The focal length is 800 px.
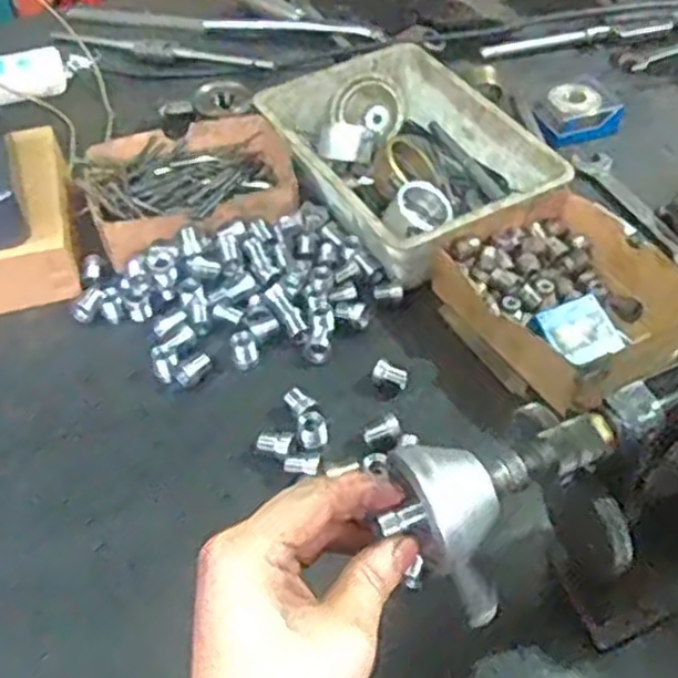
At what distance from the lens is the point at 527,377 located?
578 mm

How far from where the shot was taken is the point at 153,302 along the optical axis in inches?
25.37

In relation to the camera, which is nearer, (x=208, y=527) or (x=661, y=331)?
(x=208, y=527)

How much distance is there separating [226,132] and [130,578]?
426 millimetres

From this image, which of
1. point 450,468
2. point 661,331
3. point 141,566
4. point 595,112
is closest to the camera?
point 450,468

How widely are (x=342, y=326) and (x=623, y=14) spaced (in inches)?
22.68

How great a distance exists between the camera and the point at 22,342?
2.056 ft

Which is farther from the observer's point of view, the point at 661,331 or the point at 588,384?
the point at 661,331

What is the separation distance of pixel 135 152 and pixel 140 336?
0.193 m

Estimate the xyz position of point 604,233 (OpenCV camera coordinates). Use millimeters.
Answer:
(207, -83, 631)

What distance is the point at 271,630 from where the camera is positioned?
275 millimetres

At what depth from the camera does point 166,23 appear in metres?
0.950

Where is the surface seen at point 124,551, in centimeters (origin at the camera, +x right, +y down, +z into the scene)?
(-13.3, 13.2, 50.0)

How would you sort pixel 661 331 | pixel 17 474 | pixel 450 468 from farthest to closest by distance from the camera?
pixel 661 331
pixel 17 474
pixel 450 468

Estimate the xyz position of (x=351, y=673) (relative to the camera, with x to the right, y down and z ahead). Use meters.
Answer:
(0.004, 0.114, 0.276)

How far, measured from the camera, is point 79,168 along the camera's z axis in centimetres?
69.9

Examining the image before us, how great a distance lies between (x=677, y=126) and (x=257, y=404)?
20.79 inches

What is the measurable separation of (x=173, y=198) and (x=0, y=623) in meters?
0.375

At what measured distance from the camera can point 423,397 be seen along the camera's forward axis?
58.1 centimetres

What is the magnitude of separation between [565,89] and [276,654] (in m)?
0.671

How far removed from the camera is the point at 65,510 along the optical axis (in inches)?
20.60

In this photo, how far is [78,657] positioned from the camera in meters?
0.453

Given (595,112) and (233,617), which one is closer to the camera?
(233,617)
